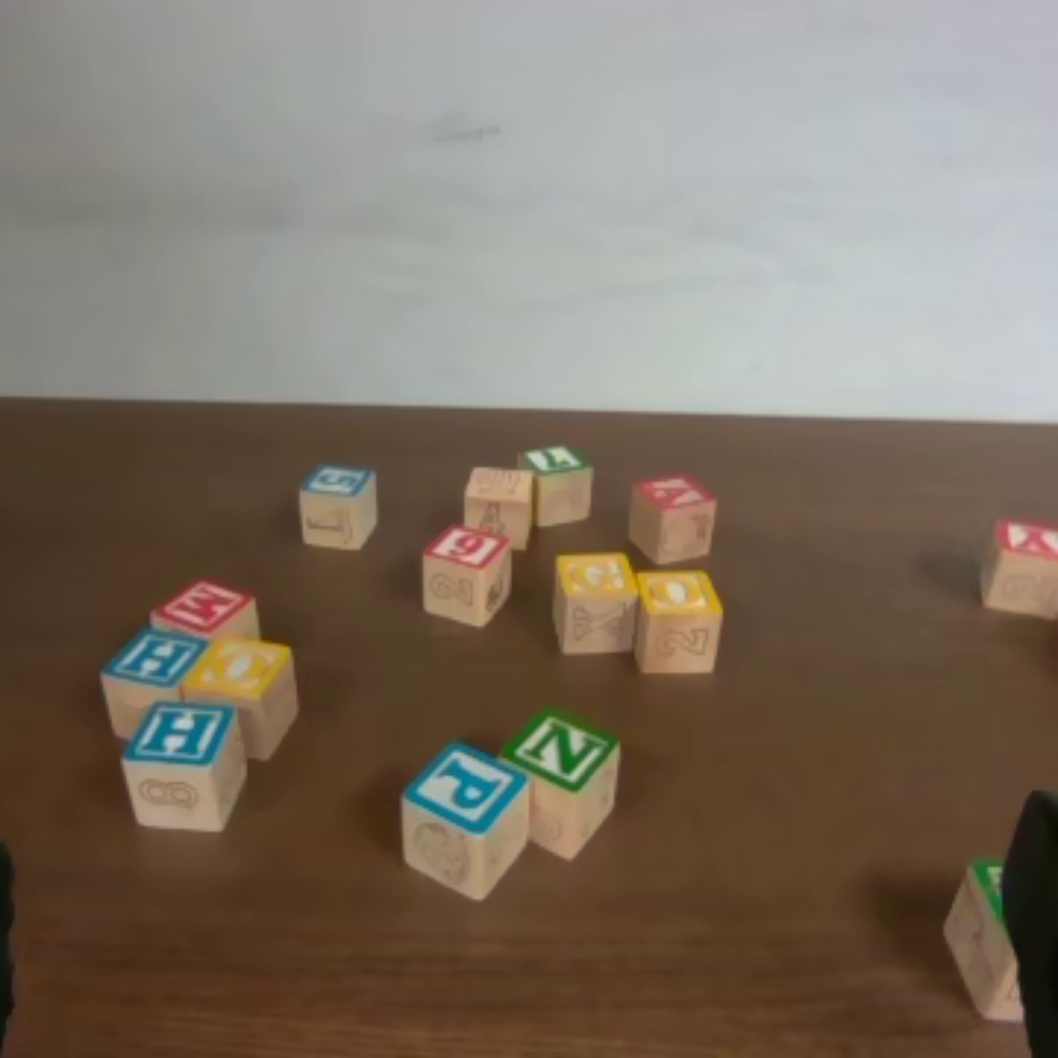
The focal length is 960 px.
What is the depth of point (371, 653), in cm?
40.1
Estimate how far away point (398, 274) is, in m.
0.58
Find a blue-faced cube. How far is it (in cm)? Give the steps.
Location: (465, 797)
Edge pixels: (435, 879), (495, 758)
Apparent size = sqrt((495 - 435)^2 + (879 - 758)^2) = 135 px
Actual size ≈ 4.1 cm
Depth = focal length * actual size / apparent size = 960 * 4.1 / 135 = 29.2 cm
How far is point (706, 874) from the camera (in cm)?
30.1
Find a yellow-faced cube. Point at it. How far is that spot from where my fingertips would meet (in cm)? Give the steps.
Where the fingertips would meet: pixel (466, 868), depth ≈ 9.5 cm
Yellow-faced cube: pixel (598, 589), depth ≈ 38.9 cm
Forward = object depth - fingertip depth = 38.9 - 9.5 = 29.4 cm
Right of the fingertips ≈ 5.0 cm
Down from the fingertips ≈ -1.0 cm
Total distance = sqrt(forward^2 + right^2 + down^2) = sqrt(29.4^2 + 5.0^2 + (-1.0)^2) = 29.8 cm
